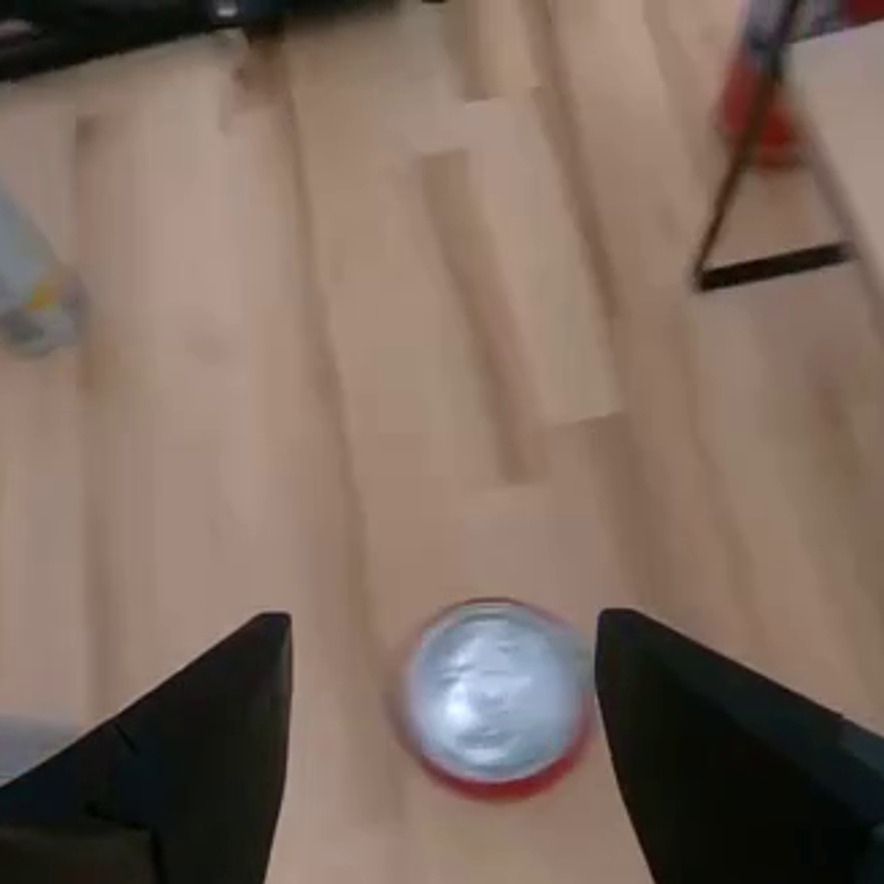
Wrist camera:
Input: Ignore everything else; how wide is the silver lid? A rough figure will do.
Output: 6 cm wide.
